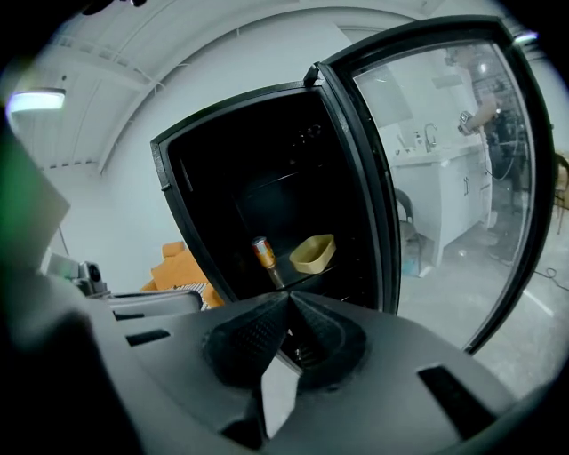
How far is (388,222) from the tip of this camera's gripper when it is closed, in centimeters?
22.0

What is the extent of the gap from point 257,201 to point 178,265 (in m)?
1.26

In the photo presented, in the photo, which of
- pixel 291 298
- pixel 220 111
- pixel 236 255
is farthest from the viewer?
pixel 236 255

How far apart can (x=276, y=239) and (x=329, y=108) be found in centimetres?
46.5

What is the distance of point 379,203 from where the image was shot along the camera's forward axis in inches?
7.86

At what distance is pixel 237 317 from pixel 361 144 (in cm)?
24.9

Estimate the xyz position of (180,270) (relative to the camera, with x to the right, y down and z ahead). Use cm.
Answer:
(-107.9, 43.9, 109.1)

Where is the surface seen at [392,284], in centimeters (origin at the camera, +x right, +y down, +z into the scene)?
(24.5, 13.7, 25.4)

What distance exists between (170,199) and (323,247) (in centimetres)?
44.1

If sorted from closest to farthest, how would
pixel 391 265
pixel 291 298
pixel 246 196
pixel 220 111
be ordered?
pixel 291 298 < pixel 220 111 < pixel 391 265 < pixel 246 196

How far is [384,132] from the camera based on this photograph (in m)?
0.16

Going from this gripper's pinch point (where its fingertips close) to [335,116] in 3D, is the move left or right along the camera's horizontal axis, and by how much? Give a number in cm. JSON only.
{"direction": "right", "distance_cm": 9.4}

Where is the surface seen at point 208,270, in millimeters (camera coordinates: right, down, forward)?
(-152, 84, 227)

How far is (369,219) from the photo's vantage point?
9.67 inches

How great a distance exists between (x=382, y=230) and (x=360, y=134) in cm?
16.8

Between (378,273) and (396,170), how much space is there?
0.23 m

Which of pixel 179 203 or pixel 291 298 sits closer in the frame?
pixel 291 298

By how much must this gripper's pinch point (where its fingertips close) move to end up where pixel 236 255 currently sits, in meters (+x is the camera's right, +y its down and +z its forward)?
(-0.131, 0.023, 0.230)

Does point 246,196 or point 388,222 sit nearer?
point 388,222

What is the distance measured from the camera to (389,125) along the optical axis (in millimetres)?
152

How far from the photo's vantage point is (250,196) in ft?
1.63

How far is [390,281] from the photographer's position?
252 millimetres

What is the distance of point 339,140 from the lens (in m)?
0.22

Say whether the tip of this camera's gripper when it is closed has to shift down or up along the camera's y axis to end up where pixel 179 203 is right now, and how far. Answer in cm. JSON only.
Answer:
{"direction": "up", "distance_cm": 9.2}

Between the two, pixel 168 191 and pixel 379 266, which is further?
pixel 379 266

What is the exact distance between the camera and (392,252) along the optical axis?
22.6 cm

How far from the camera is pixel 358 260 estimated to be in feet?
1.11
